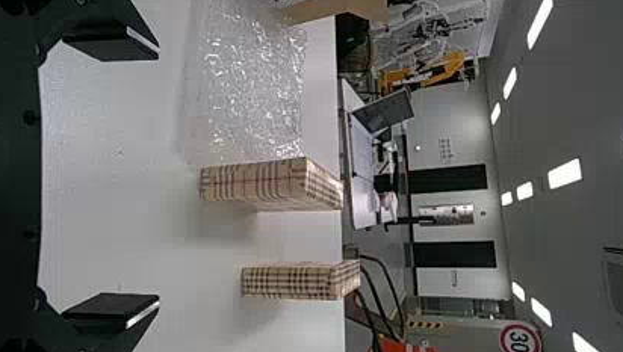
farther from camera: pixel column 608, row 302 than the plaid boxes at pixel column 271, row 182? yes
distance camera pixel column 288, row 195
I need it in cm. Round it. That's 27 centimeters.
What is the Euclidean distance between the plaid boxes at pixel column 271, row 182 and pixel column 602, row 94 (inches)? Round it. About 179 inches apart.
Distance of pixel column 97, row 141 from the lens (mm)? It's roughly 206 millimeters from the lens.
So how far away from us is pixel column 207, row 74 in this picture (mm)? Roughly 299 millimeters from the viewpoint.
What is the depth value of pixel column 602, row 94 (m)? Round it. 3.43 meters or so.
